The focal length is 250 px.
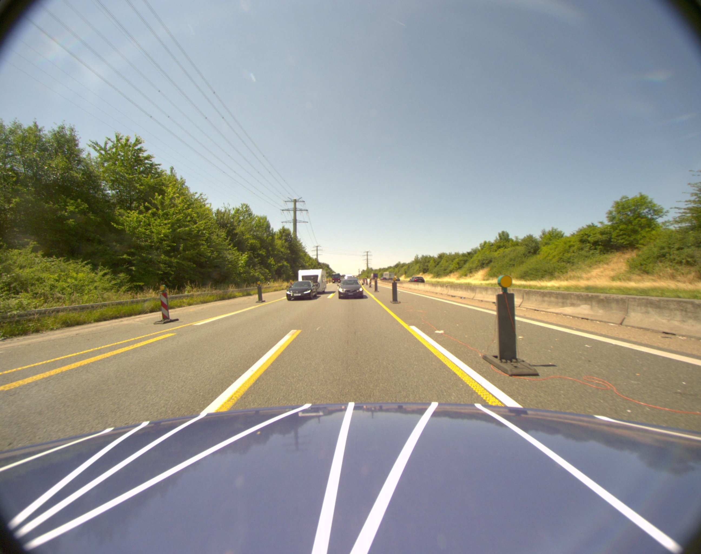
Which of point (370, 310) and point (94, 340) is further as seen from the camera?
point (370, 310)

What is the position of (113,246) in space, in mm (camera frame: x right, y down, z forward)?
(-16618, -2339, 17203)

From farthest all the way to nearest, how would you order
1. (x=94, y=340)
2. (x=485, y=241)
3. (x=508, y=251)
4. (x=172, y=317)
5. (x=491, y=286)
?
(x=485, y=241)
(x=508, y=251)
(x=491, y=286)
(x=172, y=317)
(x=94, y=340)

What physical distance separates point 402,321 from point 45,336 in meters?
12.4

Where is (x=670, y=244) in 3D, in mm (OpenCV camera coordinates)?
(30829, -3386, 23828)

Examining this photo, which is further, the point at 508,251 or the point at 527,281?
the point at 508,251

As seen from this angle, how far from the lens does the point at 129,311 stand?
1222 centimetres

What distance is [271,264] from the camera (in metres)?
44.2

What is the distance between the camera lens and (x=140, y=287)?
17.9m

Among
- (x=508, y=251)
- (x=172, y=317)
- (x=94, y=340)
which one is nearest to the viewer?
(x=94, y=340)

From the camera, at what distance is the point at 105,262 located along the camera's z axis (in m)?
16.3

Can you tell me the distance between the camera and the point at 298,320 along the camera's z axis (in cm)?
978

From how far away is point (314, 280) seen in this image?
24.0 metres

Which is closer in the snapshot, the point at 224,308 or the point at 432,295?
the point at 224,308

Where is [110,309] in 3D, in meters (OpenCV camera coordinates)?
(-11.07, 1.38, 11.31)

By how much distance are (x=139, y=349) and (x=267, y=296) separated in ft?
60.4

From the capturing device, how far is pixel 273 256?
51.2m

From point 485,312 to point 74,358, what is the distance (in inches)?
516

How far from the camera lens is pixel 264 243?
1992 inches

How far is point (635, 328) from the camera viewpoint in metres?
6.37

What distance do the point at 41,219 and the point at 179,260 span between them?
7.51 meters

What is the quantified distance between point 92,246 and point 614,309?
2698 centimetres

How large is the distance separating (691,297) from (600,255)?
56.2ft
